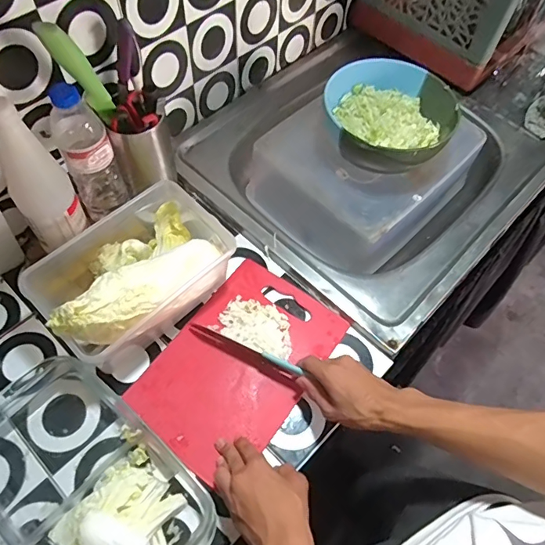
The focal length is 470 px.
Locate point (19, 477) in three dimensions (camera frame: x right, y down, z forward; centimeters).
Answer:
(-29.1, 23.6, 53.0)

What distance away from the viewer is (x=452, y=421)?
0.445m

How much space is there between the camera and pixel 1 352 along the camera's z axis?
1.998ft

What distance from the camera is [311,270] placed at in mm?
672

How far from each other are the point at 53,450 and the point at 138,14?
0.552 m

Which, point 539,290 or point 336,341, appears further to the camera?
point 539,290

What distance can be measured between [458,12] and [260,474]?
806 mm

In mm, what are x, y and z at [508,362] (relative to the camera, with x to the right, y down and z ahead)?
(736, 282, 1461)

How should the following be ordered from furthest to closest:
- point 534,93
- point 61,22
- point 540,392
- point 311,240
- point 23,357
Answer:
point 540,392 > point 534,93 > point 311,240 > point 23,357 > point 61,22

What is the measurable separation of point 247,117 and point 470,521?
0.701 metres

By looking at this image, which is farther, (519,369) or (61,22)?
(519,369)

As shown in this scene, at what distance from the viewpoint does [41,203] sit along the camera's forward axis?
569 mm

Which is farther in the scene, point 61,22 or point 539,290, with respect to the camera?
point 539,290

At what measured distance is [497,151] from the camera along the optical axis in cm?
83.5

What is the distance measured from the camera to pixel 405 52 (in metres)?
0.915

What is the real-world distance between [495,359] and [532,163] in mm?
823

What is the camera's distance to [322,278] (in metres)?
0.662

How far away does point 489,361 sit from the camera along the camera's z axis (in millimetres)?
1465

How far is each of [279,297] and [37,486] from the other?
1.233 feet

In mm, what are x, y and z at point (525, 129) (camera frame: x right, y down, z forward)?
(461, -260, 859)

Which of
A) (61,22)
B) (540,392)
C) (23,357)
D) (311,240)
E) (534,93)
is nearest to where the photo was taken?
(61,22)

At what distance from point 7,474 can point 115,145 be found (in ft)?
1.388

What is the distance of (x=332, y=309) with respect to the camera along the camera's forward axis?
65.6 cm
